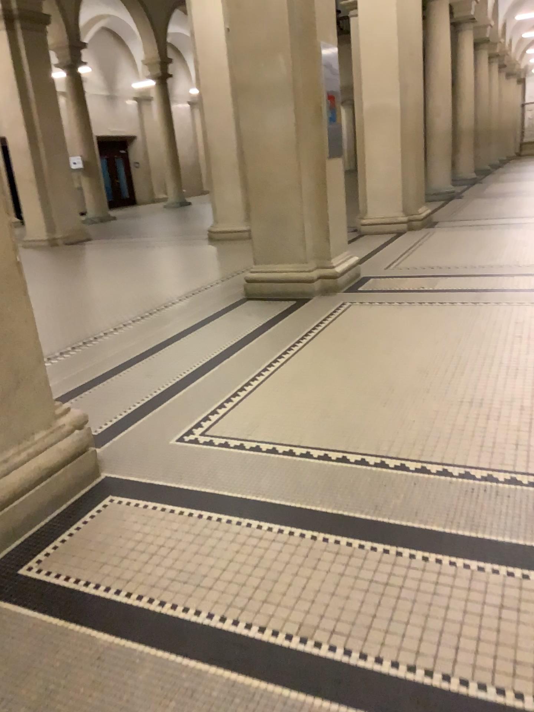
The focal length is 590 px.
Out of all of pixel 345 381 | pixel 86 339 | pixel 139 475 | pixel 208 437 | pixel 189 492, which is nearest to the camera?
pixel 189 492

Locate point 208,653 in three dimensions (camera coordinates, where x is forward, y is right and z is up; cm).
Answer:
(152, -15, -79)

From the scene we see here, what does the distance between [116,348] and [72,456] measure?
6.65 ft

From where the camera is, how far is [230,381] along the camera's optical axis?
3459 mm

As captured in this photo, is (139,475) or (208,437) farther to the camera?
(208,437)

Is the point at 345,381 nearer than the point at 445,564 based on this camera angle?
No

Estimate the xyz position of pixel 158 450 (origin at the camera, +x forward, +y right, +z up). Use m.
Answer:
(2.69, -0.49, -0.47)

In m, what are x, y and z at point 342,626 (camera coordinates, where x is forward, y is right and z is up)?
(1.57, 0.20, -0.74)

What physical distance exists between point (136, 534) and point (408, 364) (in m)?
1.93

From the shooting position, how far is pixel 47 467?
224 cm

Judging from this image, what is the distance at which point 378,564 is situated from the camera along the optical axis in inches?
70.0

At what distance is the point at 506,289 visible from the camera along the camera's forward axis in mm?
4762

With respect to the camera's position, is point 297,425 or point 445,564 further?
point 297,425

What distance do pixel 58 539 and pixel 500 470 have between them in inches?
64.2

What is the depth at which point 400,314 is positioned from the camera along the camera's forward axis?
4418mm

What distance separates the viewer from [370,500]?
213 centimetres

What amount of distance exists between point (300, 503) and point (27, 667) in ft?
3.30

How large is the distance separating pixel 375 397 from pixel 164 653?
1.76 metres

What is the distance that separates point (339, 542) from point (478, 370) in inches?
65.4

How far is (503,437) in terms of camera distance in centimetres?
246

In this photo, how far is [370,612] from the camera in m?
1.60

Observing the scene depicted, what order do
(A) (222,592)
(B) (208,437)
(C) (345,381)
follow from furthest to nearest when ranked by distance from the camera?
(C) (345,381)
(B) (208,437)
(A) (222,592)

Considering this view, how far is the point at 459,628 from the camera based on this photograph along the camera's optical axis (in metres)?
1.52
